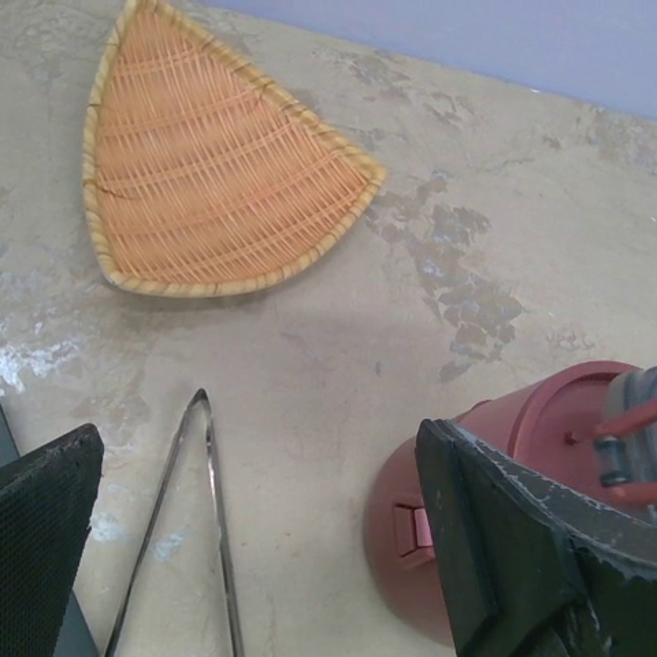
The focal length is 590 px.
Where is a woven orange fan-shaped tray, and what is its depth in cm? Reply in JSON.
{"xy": [229, 185], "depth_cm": 45.1}
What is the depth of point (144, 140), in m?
0.423
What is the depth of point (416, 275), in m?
0.490
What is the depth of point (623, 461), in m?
0.227
